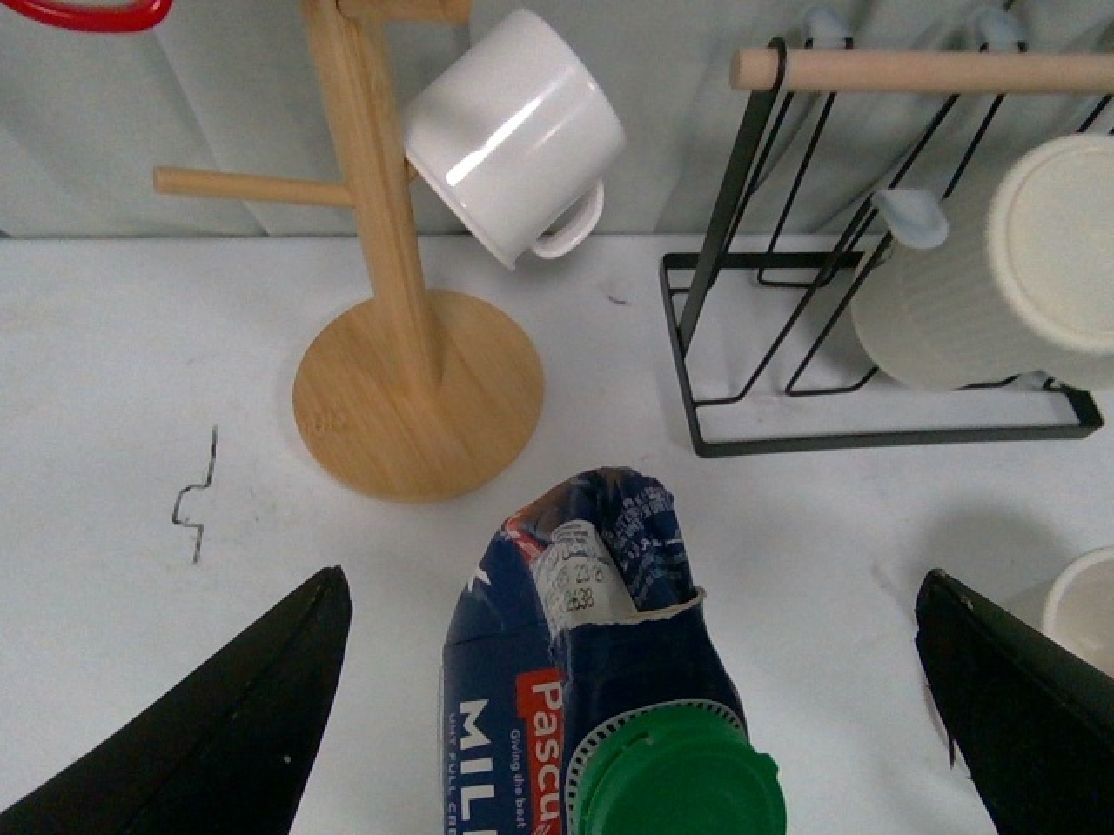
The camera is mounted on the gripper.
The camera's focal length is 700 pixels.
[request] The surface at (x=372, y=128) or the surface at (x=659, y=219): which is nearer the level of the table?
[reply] The surface at (x=659, y=219)
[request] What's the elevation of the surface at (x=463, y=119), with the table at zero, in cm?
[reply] Around 16.1 cm
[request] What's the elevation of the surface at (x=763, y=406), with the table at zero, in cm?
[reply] Around 0.0 cm
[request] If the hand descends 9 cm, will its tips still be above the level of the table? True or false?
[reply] True
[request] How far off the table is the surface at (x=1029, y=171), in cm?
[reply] Around 17.0 cm
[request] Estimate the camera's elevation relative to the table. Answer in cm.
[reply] Around 32.1 cm
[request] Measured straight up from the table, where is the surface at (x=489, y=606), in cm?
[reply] Around 13.7 cm
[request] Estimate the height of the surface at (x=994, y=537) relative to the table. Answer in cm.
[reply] Around 0.0 cm
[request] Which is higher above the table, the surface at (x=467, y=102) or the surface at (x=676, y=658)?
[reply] The surface at (x=676, y=658)
